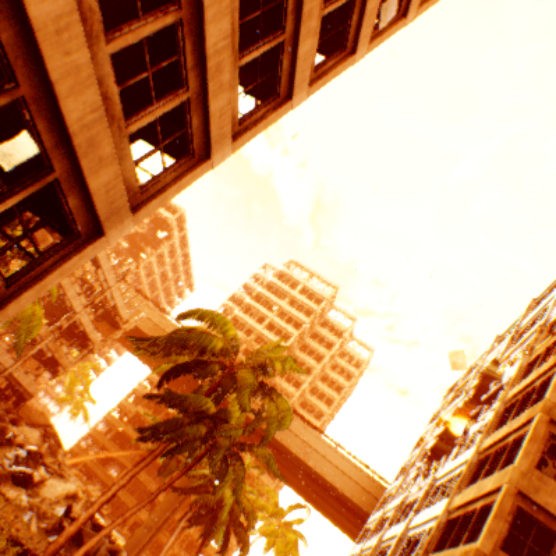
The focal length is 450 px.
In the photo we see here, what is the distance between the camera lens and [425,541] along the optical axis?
17712mm

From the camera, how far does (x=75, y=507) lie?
21694 millimetres

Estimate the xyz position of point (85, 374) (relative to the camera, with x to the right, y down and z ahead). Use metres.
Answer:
(-25.00, 12.54, 55.42)

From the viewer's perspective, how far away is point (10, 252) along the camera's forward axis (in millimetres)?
20062

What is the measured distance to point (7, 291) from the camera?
23.6 feet

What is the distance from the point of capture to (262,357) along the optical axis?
18390 mm

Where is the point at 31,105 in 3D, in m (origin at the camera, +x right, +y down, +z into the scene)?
(-3.39, -2.34, 5.97)

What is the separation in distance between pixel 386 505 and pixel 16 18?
3483cm

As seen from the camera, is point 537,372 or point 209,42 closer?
point 209,42

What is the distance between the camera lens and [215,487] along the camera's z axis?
15445 mm

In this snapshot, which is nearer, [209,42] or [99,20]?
[99,20]

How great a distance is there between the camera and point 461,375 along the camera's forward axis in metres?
40.9

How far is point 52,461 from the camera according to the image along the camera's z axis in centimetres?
2808

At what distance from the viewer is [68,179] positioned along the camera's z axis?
7.10 metres

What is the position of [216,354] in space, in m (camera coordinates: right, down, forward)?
(-2.70, 3.34, 18.89)

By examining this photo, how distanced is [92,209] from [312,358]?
7189 cm

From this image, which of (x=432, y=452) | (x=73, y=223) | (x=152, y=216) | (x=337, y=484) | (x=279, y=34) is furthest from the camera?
(x=152, y=216)

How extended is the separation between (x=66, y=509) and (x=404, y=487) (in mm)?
22347

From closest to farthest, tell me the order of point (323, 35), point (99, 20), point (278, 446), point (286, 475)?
point (99, 20)
point (323, 35)
point (278, 446)
point (286, 475)

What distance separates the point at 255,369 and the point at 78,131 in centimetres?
1403

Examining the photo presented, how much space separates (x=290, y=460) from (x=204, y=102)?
42.0m

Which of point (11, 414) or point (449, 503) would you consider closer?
point (449, 503)

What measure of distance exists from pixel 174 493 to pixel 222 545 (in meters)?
10.8
